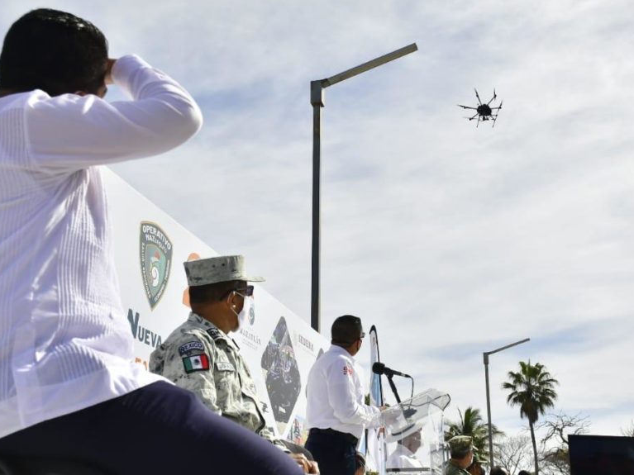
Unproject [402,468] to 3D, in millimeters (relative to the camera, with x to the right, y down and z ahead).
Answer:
(637, 1729, 6376)

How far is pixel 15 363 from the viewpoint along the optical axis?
1523 mm

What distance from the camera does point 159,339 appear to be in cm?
572

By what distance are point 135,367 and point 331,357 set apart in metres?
4.86

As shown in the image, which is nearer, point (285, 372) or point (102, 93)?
point (102, 93)

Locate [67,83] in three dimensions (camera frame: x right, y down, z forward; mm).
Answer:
(-532, -328, 1830)

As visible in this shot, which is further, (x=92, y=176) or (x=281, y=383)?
(x=281, y=383)

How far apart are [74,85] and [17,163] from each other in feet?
0.86

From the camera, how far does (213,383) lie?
350cm

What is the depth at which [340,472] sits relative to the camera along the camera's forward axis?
638 centimetres

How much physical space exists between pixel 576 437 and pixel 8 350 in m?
12.4

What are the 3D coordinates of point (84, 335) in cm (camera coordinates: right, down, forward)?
(-43, 18, 159)

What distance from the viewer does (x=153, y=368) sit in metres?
3.69

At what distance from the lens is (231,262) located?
4228 mm

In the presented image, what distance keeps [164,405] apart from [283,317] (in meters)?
7.05

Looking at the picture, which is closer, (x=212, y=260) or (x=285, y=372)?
(x=212, y=260)

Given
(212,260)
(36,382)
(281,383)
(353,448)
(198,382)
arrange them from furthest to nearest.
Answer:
(281,383), (353,448), (212,260), (198,382), (36,382)

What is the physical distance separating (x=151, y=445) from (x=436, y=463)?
5.58 meters

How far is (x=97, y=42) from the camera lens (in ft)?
6.14

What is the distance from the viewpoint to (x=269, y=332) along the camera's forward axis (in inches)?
315

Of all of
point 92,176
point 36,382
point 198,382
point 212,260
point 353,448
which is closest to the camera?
point 36,382

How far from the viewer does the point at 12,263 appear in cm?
160

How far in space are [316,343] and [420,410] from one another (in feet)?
11.8
